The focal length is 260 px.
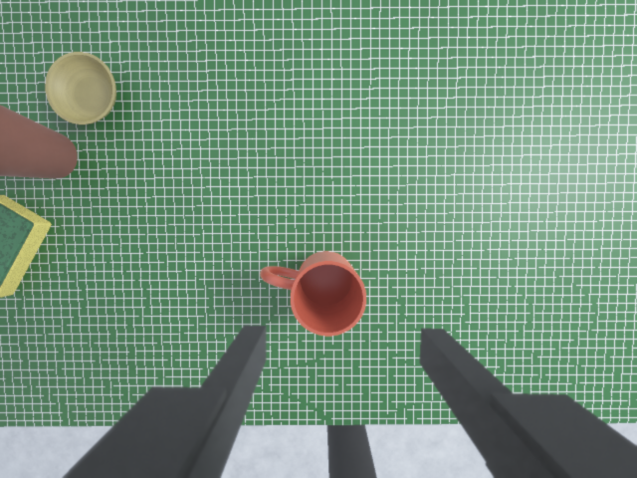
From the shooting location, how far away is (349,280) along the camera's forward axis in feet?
1.019

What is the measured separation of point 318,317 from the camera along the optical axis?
10.61 inches

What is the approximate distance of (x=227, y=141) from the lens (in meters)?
0.305

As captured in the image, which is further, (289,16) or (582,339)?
(582,339)

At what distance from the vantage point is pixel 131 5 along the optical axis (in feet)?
0.974

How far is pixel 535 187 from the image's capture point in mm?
307

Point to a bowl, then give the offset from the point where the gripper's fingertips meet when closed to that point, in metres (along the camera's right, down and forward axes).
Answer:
(81,88), offset (-0.283, -0.219, 0.184)

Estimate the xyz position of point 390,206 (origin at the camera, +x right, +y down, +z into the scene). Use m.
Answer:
(0.086, -0.038, 0.309)

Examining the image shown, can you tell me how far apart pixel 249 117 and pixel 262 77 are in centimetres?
4.8

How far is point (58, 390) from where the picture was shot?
325mm

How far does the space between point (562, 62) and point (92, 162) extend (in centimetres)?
56.0

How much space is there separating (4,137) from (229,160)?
18.8 cm

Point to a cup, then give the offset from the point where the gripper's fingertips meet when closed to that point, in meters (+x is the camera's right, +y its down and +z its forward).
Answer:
(33,148), offset (-0.290, -0.134, 0.140)

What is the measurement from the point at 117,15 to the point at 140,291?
32.0 cm

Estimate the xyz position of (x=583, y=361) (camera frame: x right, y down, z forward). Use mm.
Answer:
(326, 151, 320)

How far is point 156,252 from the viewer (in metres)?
0.314

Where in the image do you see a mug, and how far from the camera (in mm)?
(322, 293), 312 mm

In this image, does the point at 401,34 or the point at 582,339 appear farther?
the point at 582,339

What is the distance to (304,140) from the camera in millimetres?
305
